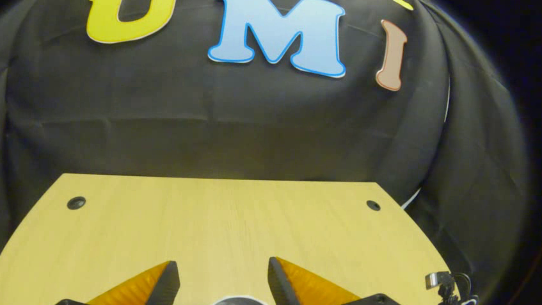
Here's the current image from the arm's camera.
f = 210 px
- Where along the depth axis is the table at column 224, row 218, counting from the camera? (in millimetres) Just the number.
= 444
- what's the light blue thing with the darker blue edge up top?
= a letter M cutout
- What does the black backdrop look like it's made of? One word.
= Fabric
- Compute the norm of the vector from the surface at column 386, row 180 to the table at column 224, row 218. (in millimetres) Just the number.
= 786
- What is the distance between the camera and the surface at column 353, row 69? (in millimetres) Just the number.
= 599
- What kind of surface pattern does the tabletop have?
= It has a pale, light wood-grain look.
